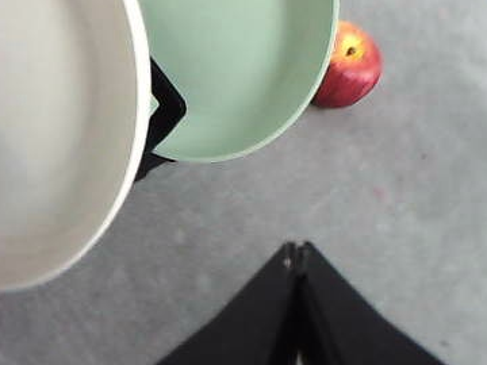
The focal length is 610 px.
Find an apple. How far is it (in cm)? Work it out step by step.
Location: (355, 69)
Endpoints: (340, 106), (365, 31)
Apparent span = sqrt((365 - 340)^2 + (106 - 31)^2) = 79 px
True span ≈ 7.2 cm
Depth = focal length * true span / apparent span = 610 * 7.2 / 79 = 55.6 cm
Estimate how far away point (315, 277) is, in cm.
11.1
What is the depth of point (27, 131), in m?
0.303
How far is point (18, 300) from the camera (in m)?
0.347
